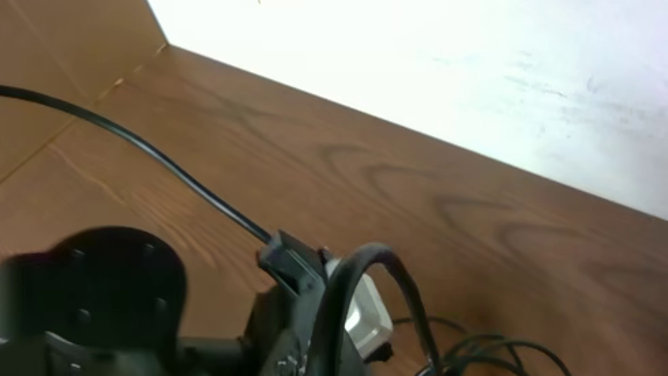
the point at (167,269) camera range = 0.180 meters.
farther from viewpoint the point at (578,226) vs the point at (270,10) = The point at (270,10).
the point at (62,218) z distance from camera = 0.715 meters.
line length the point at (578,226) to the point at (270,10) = 0.537 meters.
